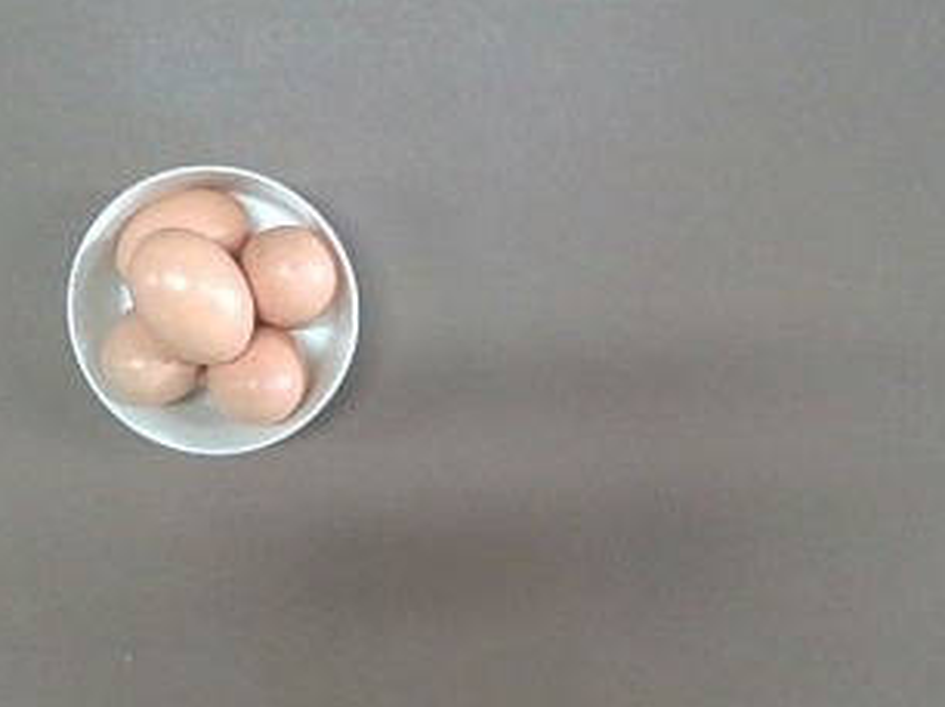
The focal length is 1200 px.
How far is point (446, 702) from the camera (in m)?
0.565
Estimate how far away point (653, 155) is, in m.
0.528
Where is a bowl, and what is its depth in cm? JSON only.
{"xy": [189, 424], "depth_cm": 50.3}
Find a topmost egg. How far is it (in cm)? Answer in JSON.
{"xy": [208, 214], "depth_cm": 49.6}
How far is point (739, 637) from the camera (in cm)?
56.1
